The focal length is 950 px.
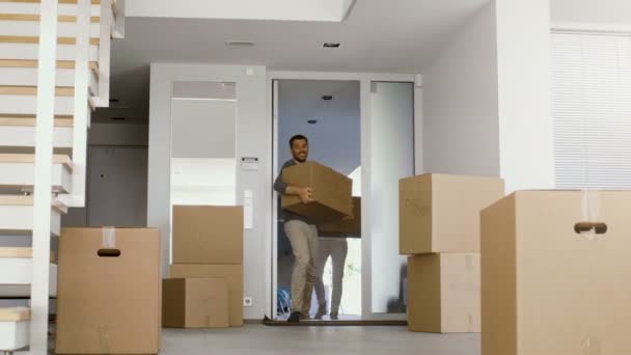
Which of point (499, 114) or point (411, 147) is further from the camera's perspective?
point (411, 147)

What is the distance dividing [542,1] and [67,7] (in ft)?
9.12

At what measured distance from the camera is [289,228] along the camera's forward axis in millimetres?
6883

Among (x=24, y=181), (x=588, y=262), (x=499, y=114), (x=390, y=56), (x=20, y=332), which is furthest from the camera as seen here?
(x=390, y=56)

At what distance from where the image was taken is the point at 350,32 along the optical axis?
21.3ft

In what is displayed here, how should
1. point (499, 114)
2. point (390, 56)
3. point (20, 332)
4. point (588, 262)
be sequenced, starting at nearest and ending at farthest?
point (588, 262)
point (20, 332)
point (499, 114)
point (390, 56)

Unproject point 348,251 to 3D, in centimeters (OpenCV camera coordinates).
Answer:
(26, 59, 754)

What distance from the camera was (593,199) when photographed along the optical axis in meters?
2.37

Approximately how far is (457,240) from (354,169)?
9.41ft

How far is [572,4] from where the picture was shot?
6055mm

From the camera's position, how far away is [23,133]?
3977 mm

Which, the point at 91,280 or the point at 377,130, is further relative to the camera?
the point at 377,130

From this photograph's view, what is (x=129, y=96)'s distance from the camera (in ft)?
28.2

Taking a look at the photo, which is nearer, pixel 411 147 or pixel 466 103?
pixel 466 103

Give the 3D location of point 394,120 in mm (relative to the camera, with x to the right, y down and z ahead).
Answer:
(640, -456, 7676)

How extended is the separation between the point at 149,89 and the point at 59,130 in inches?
141

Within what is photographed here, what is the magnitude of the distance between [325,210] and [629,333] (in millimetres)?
4420

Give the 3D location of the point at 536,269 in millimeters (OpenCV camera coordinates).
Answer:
(545, 227, 2350)

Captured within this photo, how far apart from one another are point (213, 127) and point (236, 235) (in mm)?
1271

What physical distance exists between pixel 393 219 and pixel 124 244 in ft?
13.6

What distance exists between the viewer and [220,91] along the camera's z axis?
7441mm

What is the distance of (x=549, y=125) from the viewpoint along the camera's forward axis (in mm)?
5758

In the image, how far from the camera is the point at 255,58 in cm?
724
